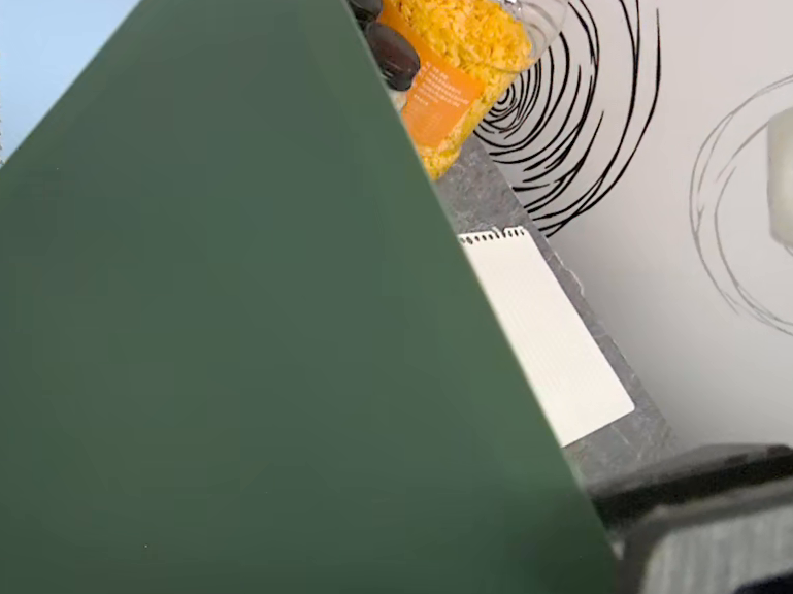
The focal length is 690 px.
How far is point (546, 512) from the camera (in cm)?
10.2
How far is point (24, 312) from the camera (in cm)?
15.3
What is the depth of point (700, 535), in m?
0.093
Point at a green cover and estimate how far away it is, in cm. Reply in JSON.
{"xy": [162, 501], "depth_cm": 13.4}
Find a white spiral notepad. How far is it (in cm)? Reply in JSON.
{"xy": [582, 394], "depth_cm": 55.5}
